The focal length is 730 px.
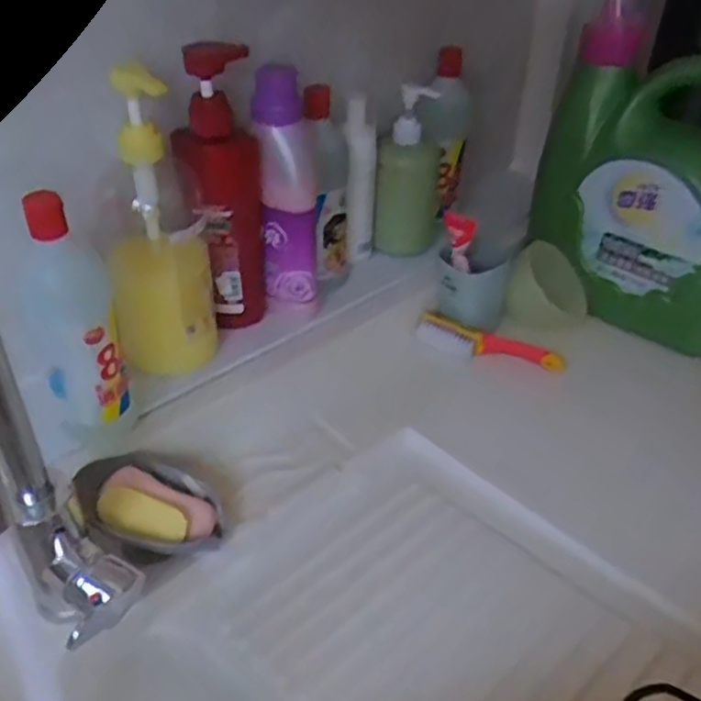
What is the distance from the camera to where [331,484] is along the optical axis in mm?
648

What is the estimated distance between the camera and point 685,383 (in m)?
0.751

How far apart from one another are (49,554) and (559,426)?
519mm

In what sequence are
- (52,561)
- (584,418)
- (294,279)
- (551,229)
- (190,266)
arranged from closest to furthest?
(52,561) → (190,266) → (294,279) → (584,418) → (551,229)

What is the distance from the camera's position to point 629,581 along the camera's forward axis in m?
0.552

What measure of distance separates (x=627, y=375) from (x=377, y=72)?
0.398 m

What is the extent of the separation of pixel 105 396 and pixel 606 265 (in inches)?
21.14

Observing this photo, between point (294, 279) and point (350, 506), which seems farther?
point (294, 279)

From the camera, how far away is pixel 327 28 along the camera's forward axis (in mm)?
645

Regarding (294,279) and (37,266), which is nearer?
(37,266)

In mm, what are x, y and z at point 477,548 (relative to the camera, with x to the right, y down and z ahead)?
(103, 161, 590)

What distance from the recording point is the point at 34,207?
0.483 m

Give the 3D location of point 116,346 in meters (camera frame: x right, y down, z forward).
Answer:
(-0.177, -0.003, 0.551)

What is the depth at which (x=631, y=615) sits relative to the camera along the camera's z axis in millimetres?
538

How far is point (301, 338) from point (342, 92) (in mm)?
243

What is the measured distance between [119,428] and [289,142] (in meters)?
0.280

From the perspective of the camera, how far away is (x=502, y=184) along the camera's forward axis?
1.029 m

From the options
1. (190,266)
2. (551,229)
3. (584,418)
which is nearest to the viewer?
(190,266)

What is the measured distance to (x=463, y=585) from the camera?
1.849ft

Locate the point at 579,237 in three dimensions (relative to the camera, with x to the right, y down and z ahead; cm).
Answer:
(25.6, -12.7, 81.2)

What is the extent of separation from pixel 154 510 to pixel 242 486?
0.089m

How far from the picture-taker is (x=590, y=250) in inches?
31.63

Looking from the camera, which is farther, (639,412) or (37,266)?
(639,412)
